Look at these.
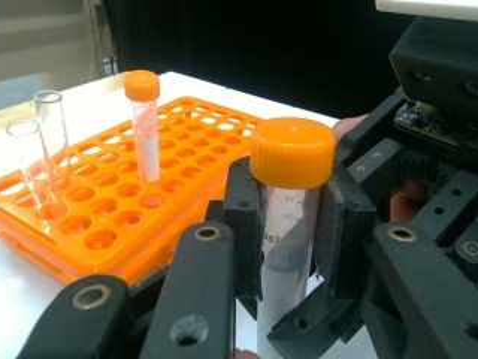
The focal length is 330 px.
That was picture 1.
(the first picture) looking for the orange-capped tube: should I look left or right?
left
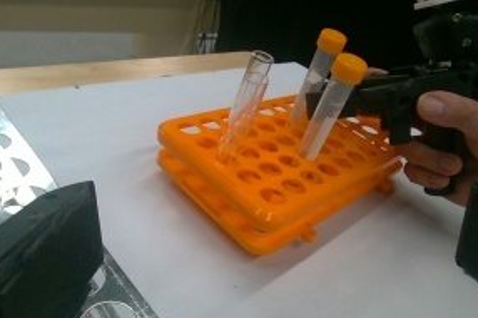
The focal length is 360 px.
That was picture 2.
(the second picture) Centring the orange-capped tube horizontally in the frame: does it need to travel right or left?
left
